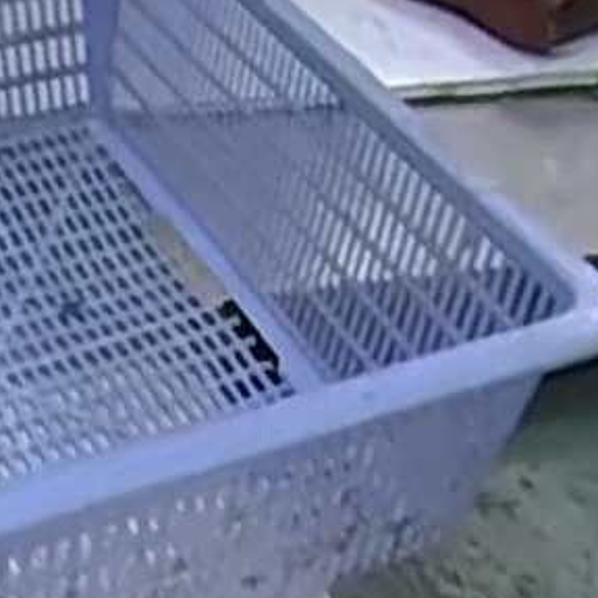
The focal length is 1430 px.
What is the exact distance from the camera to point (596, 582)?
0.71 meters

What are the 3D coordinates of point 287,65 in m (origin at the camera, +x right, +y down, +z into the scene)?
(-0.007, -0.137, 0.848)

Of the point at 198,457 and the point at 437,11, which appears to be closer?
the point at 198,457

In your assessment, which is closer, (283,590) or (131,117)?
(283,590)

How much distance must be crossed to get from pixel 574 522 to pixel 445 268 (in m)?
0.16

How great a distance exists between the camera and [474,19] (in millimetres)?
1052

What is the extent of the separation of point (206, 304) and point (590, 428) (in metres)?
0.23

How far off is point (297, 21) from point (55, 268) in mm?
189

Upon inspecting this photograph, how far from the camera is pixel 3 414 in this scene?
2.290 ft

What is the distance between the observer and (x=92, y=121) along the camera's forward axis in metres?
0.89

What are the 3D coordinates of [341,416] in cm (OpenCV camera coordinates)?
(1.4, 4.0, 48.9)

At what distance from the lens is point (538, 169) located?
96.9 centimetres

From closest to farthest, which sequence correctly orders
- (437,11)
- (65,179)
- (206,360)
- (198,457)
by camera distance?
(198,457)
(206,360)
(65,179)
(437,11)

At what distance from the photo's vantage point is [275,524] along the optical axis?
54.6 centimetres

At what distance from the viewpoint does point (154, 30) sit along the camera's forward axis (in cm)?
85.3

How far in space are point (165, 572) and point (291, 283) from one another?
31.9 cm

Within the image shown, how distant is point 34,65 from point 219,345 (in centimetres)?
24.1

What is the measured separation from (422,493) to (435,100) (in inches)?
18.31

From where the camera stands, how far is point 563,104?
1.03 meters

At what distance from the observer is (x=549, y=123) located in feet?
3.31

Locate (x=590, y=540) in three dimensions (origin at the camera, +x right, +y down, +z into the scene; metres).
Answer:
(0.146, 0.122, 0.733)

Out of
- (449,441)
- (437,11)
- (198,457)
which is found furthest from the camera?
(437,11)
